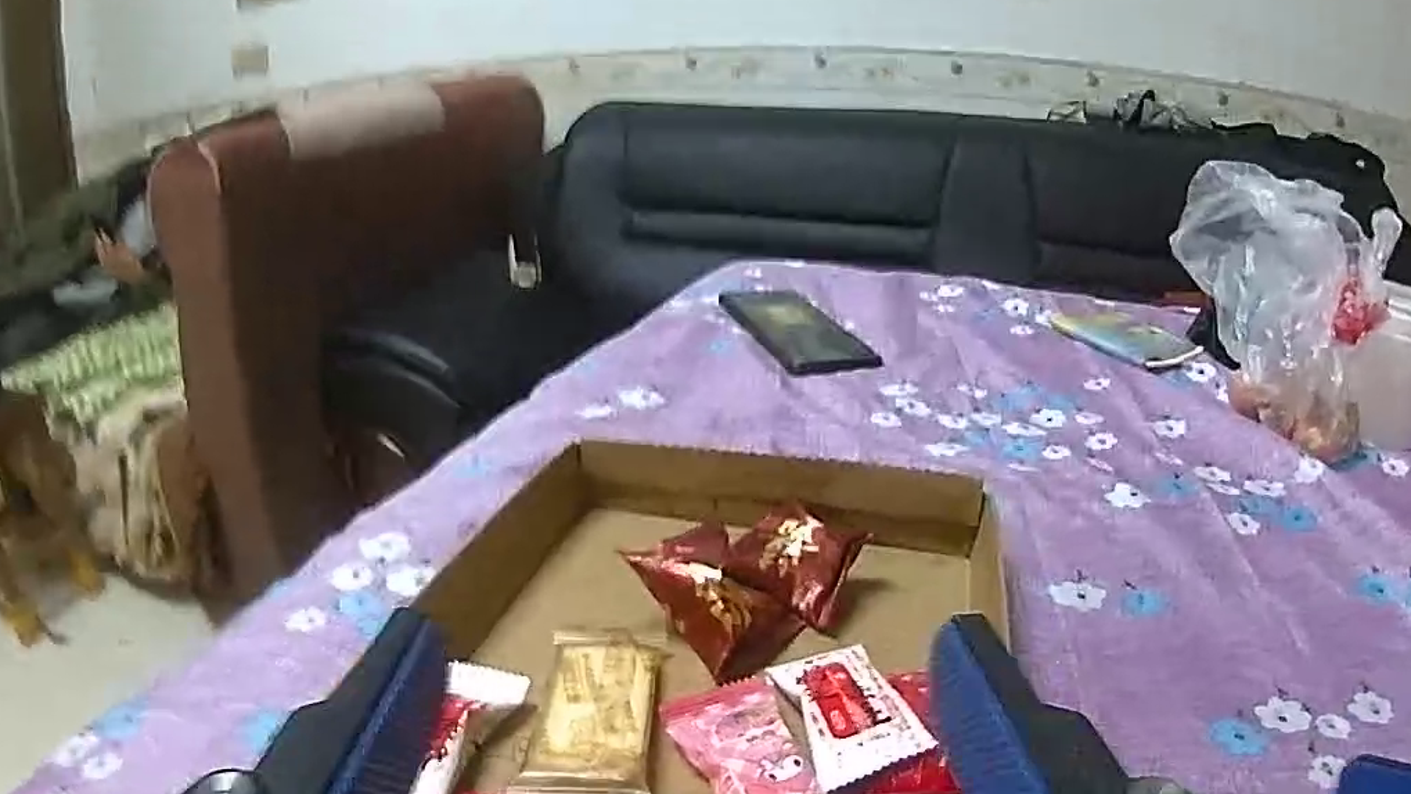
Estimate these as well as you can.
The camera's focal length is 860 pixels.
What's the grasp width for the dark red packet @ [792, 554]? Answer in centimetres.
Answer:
4.7 centimetres
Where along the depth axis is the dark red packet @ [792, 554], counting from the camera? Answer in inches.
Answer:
13.6 inches
